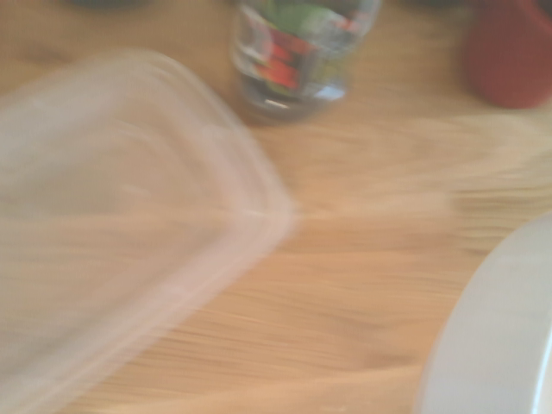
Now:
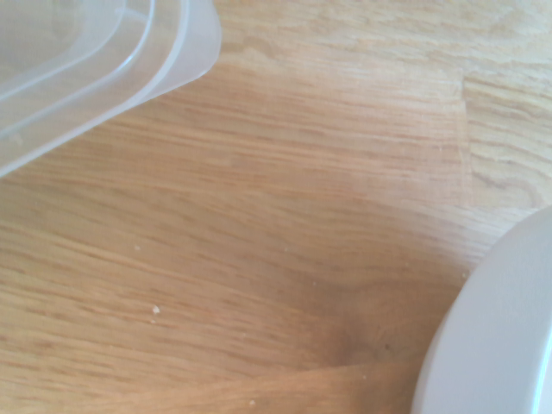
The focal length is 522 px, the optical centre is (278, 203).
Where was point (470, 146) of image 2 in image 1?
[459, 233]
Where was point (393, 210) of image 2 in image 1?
[409, 279]
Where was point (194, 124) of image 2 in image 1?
[292, 251]
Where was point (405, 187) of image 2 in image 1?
[416, 265]
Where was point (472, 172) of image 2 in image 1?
[462, 249]
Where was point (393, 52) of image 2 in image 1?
[400, 188]
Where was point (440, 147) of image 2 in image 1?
[437, 237]
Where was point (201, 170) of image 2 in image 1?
[298, 273]
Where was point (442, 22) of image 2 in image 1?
[431, 163]
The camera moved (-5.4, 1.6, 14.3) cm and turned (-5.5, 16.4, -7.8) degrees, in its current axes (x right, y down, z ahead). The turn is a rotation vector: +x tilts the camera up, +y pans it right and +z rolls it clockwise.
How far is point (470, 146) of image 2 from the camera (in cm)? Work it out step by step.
Match in image 1: (459, 233)
Lens distortion: small
Without the rotation = (459, 233) rotated by (5.5, -16.4, 7.8) degrees = (301, 195)
Disparity in x = 301 - 470 = -169 px
Pixels from centre = 301 - 278 = 23 px
Depth = (focal length × move right - pixels from centre × move ahead) / disparity = (522 × (-5.4) - 23 × 14.3) / (-169) = (-2818.8 - 328.9) / (-169) = -3147.7 / (-169) = 18.6 cm
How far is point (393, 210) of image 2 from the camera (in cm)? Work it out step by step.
Match in image 1: (409, 279)
Lens distortion: small
Without the rotation = (409, 279) rotated by (5.5, -16.4, 7.8) degrees = (249, 233)
Disparity in x = 249 - 393 = -144 px
Pixels from centre = 249 - 278 = -29 px
Depth = (focal length × move right - pixels from centre × move ahead) / disparity = (522 × (-5.4) - (-29) × 14.3) / (-144) = (-2818.8 - (-414.7)) / (-144) = -2404.1 / (-144) = 16.7 cm
